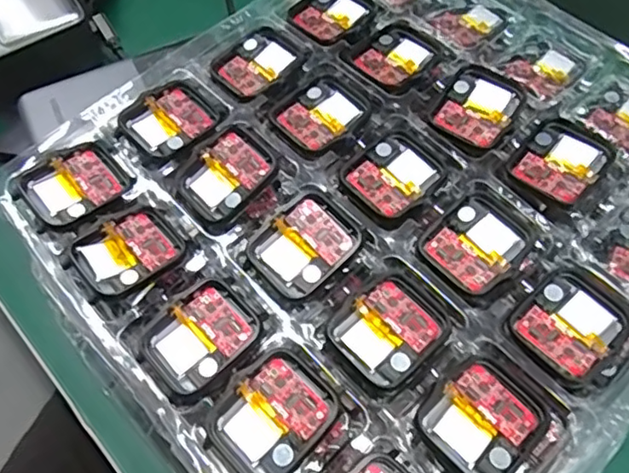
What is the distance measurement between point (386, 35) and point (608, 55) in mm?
117

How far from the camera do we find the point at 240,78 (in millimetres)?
306

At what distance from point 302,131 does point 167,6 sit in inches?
11.51

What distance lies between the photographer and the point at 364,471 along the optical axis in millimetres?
205

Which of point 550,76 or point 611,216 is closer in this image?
point 611,216

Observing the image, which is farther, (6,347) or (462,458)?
(6,347)

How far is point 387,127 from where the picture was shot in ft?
0.93

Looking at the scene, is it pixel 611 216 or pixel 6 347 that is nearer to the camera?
pixel 611 216

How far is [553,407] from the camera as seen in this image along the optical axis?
0.723ft

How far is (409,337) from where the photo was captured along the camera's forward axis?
0.23m

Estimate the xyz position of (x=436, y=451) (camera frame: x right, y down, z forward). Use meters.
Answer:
(0.044, 0.078, 0.212)

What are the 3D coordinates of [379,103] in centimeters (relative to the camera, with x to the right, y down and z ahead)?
(3.2, -6.6, 28.9)

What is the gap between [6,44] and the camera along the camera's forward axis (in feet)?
1.25

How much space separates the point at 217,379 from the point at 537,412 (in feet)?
0.39

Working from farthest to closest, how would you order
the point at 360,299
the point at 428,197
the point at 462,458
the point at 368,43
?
the point at 368,43, the point at 428,197, the point at 360,299, the point at 462,458

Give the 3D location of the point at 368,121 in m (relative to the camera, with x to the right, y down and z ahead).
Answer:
(0.026, -0.056, 0.285)

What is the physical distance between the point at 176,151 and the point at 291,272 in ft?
0.28

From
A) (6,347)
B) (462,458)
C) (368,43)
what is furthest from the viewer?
(6,347)

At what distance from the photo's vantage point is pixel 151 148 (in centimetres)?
28.3

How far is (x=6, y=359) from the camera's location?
3.571ft

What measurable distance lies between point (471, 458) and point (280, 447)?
6.8 cm

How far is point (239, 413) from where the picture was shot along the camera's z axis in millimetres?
217

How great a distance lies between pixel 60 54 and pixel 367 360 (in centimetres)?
32.4
